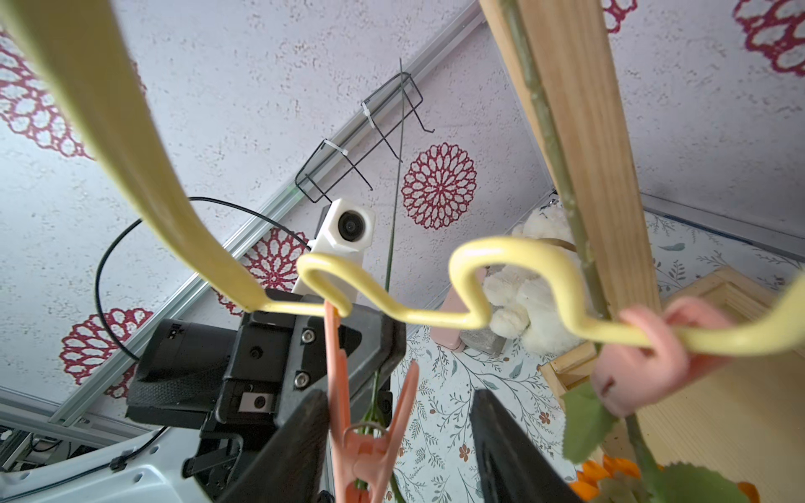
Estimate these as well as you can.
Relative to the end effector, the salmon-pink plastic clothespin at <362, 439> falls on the left.
